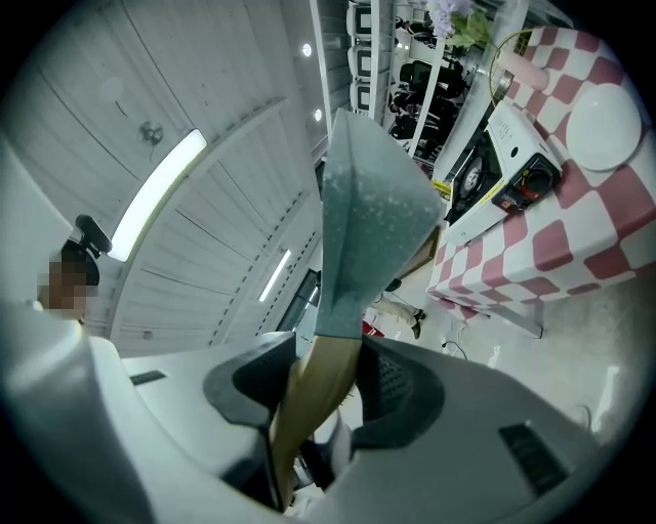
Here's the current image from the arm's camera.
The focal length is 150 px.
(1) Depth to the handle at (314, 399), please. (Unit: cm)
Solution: 6.5 cm
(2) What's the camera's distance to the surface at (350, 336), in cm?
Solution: 7.5 cm
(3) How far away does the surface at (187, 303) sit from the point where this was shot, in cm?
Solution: 167.5 cm
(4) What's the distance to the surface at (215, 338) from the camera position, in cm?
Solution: 241.0 cm
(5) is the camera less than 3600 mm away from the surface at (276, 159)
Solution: yes
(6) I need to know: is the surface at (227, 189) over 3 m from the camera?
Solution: no
